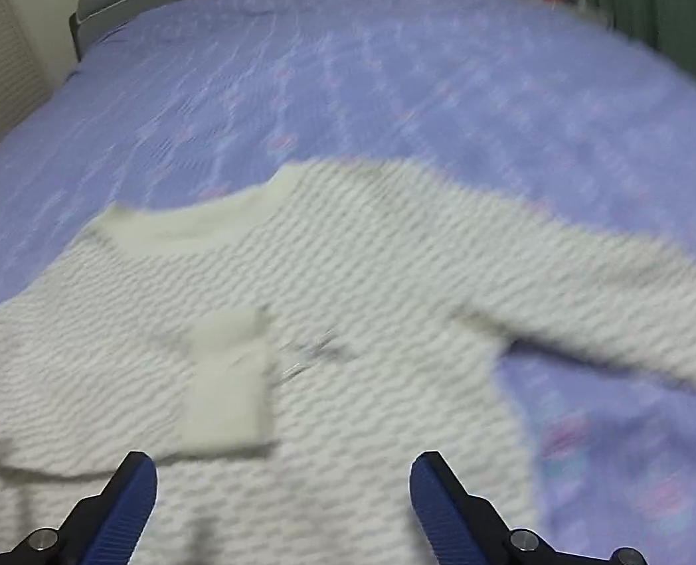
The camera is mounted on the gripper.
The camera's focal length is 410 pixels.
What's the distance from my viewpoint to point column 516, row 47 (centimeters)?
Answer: 44.4 centimeters
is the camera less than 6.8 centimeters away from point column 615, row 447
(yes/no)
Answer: no
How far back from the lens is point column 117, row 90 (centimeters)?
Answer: 63.9 centimeters
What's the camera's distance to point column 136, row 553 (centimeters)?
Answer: 12.5 centimeters
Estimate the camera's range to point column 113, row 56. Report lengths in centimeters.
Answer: 105.6 centimeters
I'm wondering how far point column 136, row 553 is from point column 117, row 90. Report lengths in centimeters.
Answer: 79.2 centimeters
